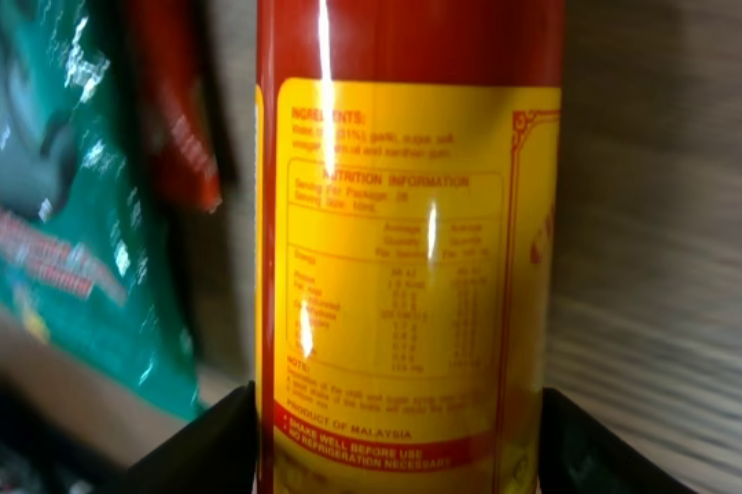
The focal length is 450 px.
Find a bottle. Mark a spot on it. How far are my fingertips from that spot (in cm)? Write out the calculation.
Where the fingertips would meet: at (397, 409), depth ≈ 9.5 cm
Bottle: at (410, 93), depth ≈ 6.1 cm
Forward = object depth - fingertip depth = 6.1 - 9.5 = -3.4 cm
Right of the fingertips ≈ 0.2 cm
Down from the fingertips ≈ -5.6 cm
Straight-line distance = sqrt(forward^2 + right^2 + down^2) = sqrt((-3.4)^2 + 0.2^2 + (-5.6)^2) = 6.6 cm
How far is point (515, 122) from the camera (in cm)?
6.5
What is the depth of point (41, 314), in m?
0.177
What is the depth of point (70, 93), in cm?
11.1
